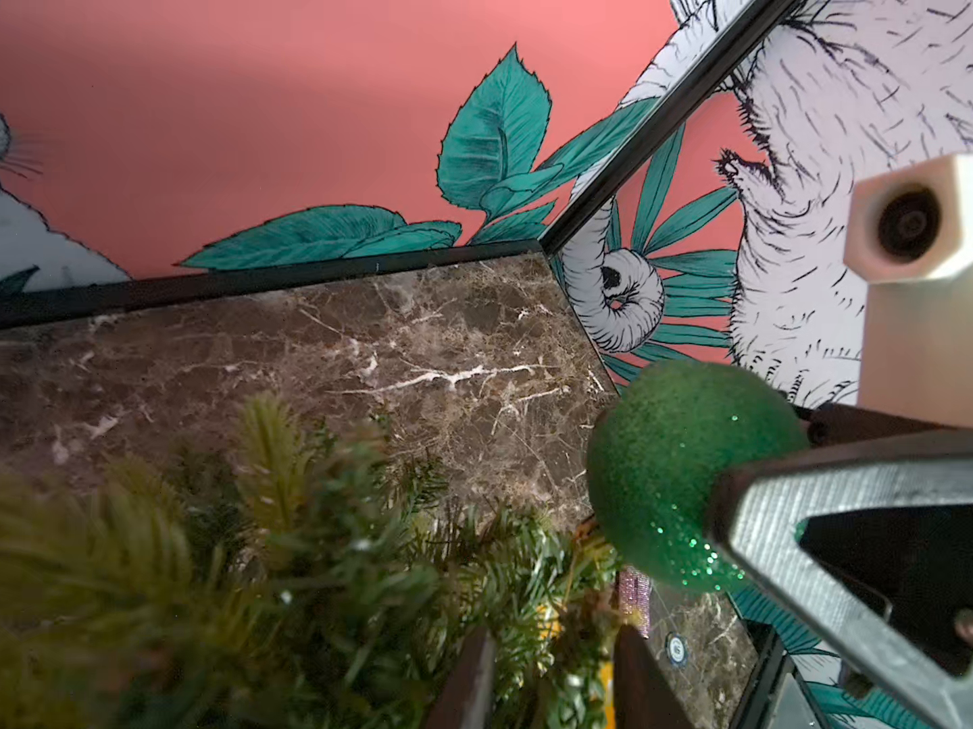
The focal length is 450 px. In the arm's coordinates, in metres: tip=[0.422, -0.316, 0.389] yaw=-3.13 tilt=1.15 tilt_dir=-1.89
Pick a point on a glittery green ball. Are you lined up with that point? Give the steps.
Glittery green ball: at (699, 416)
Going straight down, the gripper lands at: (263, 690)
Error right in the picture ≈ 0.016 m
Error up in the picture ≈ 0.042 m
Picture right, in the arm's axes = (cos(yaw), sin(yaw)) = (cos(-3.13), sin(-3.13)) = (-1.000, -0.012)
Picture up, in the arm's axes = (-sin(yaw), cos(yaw)) = (0.012, -1.000)
Move = error right · picture right + error up · picture up = 0.016 · (-1.000, -0.012) + 0.042 · (0.012, -1.000) = (-0.015, -0.042) m
Target = tip + move = (0.422, -0.316) + (-0.015, -0.042) = (0.407, -0.358) m
Length of the move = √((-0.015)² + (-0.042)²) = 0.045 m
Lined up (within 0.02 m)? 0.045 ≥ 0.02, so no
